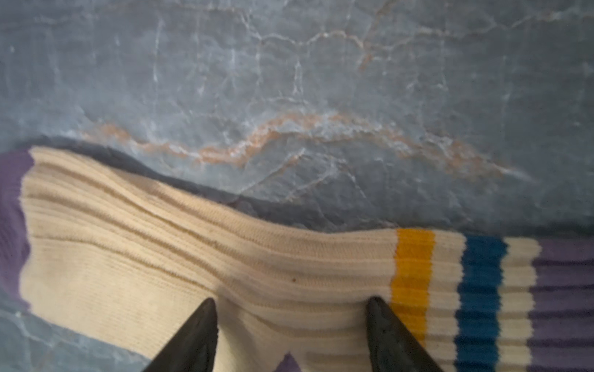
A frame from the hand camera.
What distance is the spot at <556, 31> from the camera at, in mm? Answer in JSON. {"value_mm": 80}
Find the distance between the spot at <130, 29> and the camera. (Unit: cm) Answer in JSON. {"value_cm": 9.3}
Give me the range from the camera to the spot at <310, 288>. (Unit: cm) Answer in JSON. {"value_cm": 9.7}
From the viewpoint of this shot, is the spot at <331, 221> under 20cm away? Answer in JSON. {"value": true}
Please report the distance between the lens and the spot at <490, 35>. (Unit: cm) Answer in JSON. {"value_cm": 8.2}
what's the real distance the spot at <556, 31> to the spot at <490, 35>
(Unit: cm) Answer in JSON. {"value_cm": 2.0}
